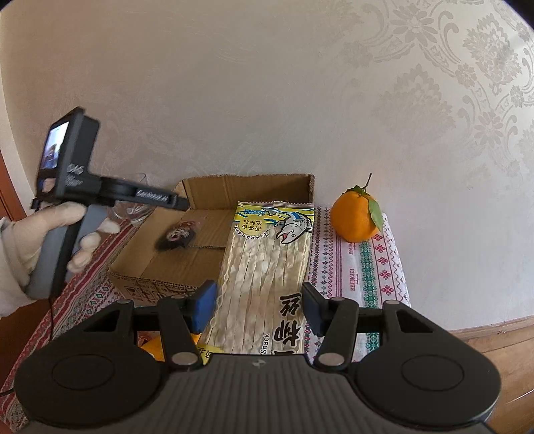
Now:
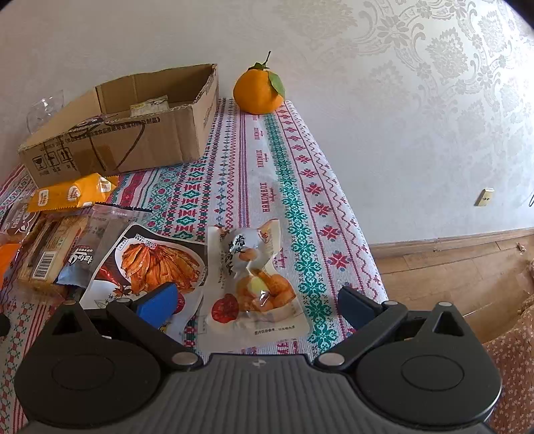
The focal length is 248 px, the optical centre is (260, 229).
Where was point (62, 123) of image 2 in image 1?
[151, 230]
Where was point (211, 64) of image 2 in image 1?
[308, 174]
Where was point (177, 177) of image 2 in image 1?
hidden
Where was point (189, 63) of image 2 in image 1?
[283, 168]
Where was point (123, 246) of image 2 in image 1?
hidden
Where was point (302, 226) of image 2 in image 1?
hidden
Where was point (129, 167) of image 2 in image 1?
hidden
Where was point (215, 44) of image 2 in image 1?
[311, 150]
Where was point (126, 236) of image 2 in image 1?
hidden
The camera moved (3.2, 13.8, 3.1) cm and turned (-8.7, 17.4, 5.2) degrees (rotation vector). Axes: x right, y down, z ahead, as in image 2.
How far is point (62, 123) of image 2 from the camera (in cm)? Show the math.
Same point in image 1: (151, 230)
Lens distortion: too large to triangulate
Depth ≈ 27.0 cm
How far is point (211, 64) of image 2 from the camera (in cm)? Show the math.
Same point in image 1: (308, 174)
Lens distortion: too large to triangulate
Depth ≈ 36.4 cm
